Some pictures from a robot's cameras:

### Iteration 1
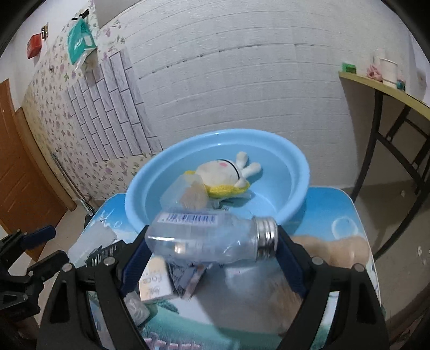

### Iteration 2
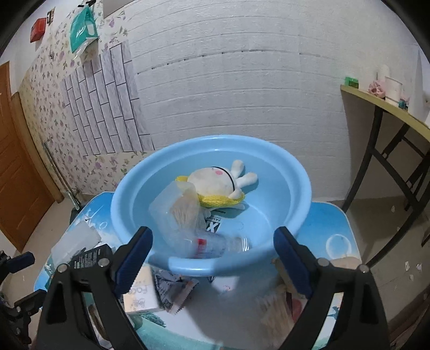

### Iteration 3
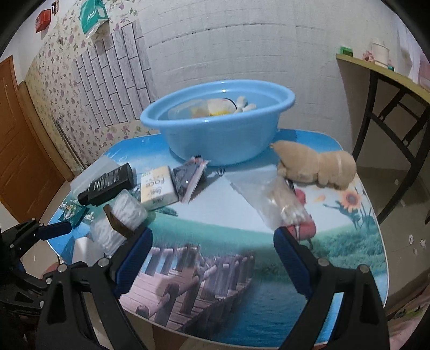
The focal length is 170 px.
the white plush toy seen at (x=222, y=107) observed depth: 27.2 centimeters
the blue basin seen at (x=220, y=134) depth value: 18.5 centimeters
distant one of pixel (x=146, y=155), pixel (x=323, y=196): pixel (x=146, y=155)
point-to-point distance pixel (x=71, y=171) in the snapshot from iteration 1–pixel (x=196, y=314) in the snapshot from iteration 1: 163.2 centimeters
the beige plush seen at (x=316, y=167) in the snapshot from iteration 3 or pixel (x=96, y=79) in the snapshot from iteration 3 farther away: pixel (x=96, y=79) in the snapshot from iteration 3
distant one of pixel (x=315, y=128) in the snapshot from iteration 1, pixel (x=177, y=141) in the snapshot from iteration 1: pixel (x=177, y=141) in the snapshot from iteration 1
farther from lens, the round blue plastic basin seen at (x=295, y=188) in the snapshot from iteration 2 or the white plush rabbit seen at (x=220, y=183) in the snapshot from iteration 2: the white plush rabbit
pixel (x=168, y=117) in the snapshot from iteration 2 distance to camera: 67.9 centimeters
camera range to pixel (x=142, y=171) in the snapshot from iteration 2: 25.0 centimeters
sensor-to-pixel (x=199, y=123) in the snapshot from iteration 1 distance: 70.4 centimeters
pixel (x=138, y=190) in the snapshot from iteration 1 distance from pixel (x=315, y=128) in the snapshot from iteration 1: 72.6 centimeters
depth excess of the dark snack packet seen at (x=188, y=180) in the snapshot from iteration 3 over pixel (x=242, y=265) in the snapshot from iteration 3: 6.8 centimeters
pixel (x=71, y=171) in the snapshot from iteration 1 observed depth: 111.3 centimeters
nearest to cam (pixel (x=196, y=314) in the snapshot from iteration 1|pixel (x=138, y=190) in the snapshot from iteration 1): pixel (x=196, y=314) in the snapshot from iteration 1
